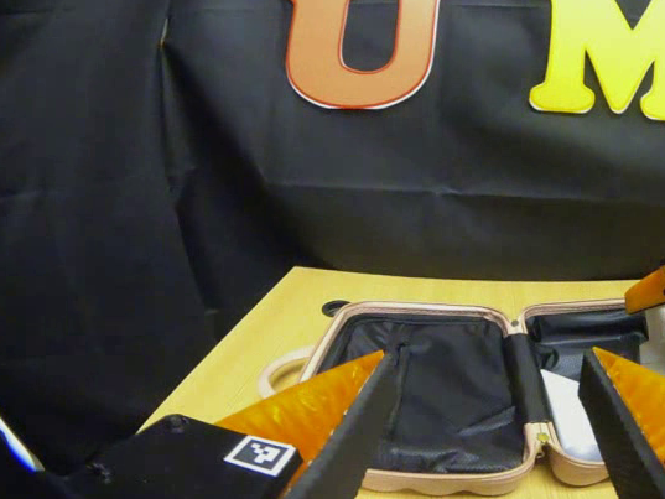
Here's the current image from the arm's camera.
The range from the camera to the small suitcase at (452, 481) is 23.2 cm.
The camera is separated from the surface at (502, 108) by 50.7 cm.
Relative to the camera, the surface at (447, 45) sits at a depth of 50.4 cm.
